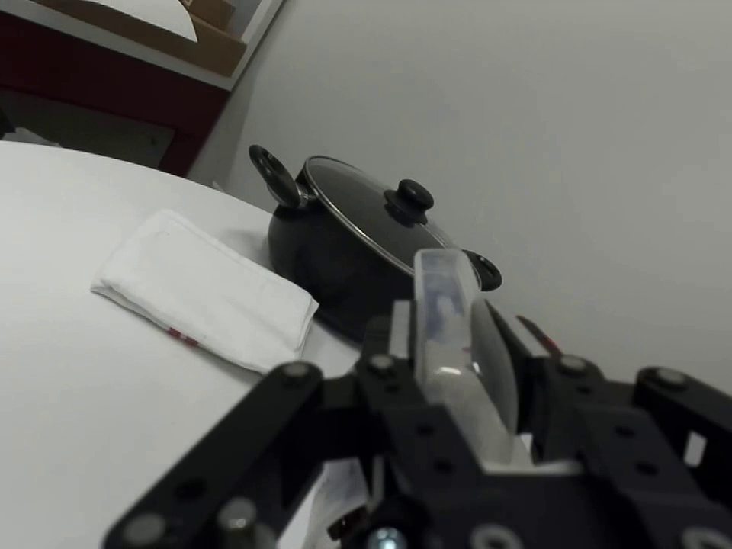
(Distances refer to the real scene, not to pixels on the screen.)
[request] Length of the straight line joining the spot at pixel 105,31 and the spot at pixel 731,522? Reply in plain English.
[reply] About 969 millimetres.
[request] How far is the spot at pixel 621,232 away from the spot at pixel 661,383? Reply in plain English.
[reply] I'd say 766 millimetres.
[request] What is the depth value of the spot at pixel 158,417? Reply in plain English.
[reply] Estimated at 364 millimetres.
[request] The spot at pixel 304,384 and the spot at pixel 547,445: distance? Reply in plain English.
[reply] Approximately 57 millimetres.
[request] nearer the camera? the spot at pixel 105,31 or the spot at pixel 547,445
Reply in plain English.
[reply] The spot at pixel 547,445, I think.
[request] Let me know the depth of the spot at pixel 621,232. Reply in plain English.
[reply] Somewhere near 822 millimetres.
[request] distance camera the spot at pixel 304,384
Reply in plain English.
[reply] 116 millimetres, roughly.
